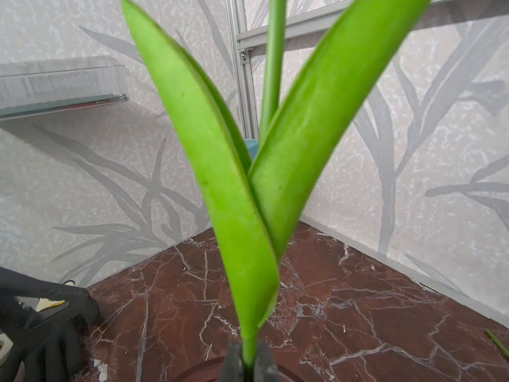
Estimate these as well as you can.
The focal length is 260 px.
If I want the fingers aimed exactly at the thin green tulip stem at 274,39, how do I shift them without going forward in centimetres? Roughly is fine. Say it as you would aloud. One centimetre right / nine centimetres up
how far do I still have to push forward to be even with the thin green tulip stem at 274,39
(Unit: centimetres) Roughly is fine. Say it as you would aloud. Two centimetres
